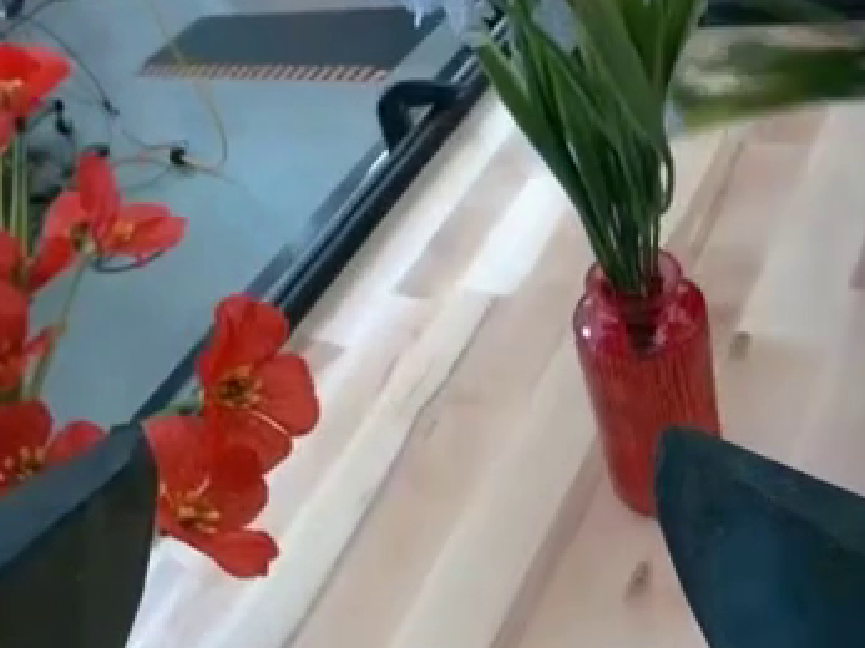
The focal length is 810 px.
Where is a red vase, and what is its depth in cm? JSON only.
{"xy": [641, 335], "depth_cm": 30.7}
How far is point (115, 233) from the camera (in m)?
0.176
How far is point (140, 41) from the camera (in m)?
3.783
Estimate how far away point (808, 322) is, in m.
0.418
